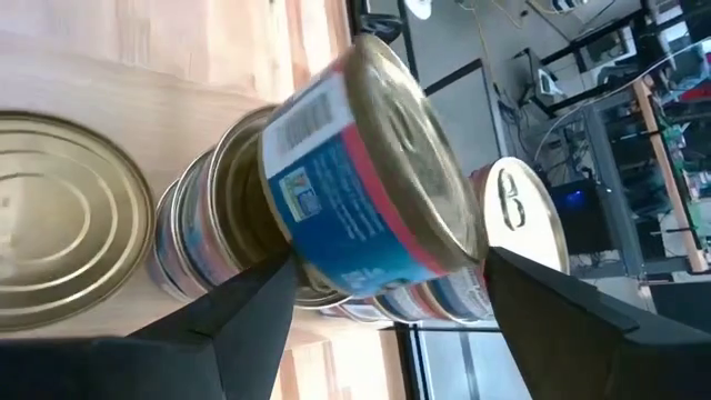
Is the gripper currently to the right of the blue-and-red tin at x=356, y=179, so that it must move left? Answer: Yes.
